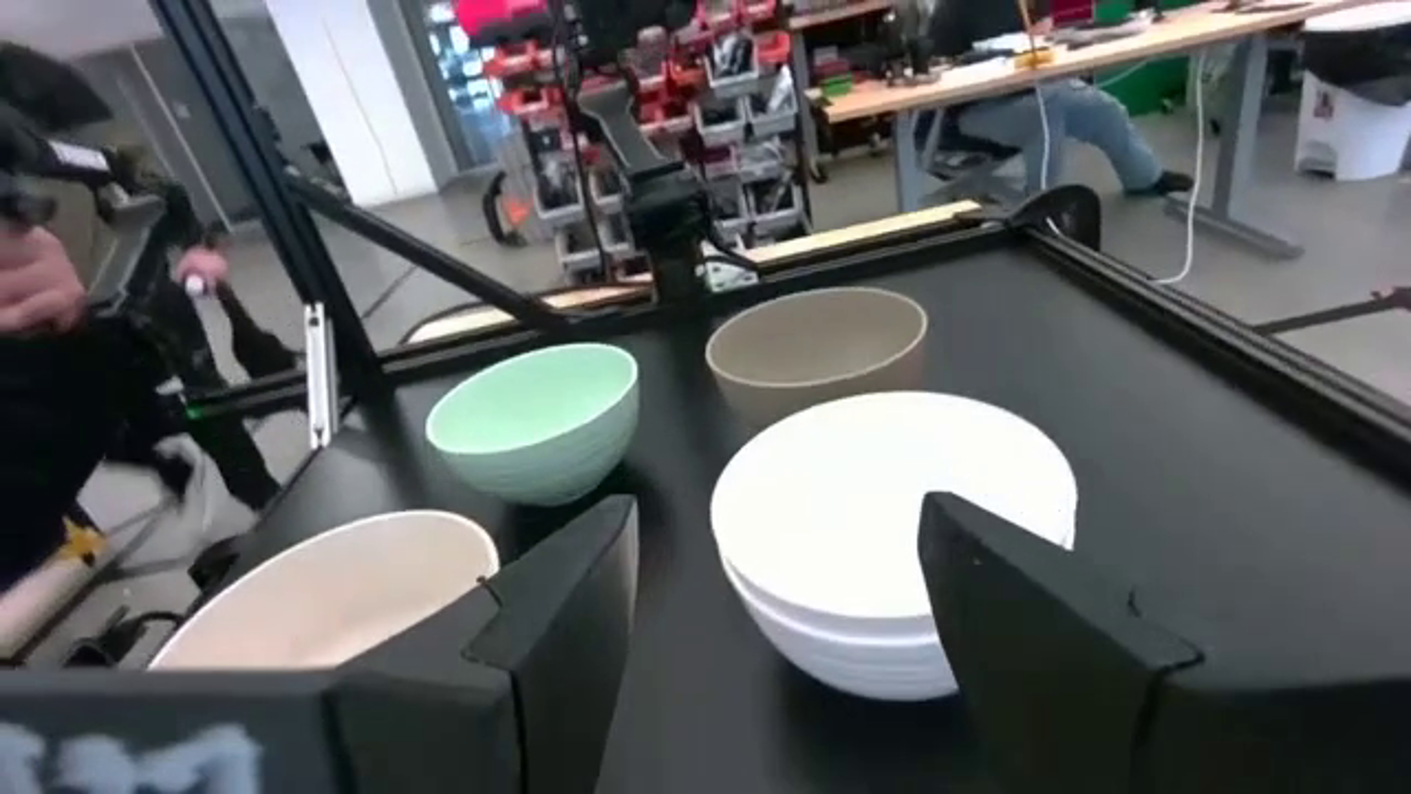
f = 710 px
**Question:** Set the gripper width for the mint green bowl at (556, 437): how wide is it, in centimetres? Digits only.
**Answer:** 14.5

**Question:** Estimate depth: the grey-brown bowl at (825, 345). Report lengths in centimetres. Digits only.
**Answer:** 55.8

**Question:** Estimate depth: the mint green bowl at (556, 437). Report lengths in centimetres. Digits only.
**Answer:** 44.4

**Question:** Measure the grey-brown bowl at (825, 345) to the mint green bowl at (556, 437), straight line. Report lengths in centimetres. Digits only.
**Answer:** 22.9

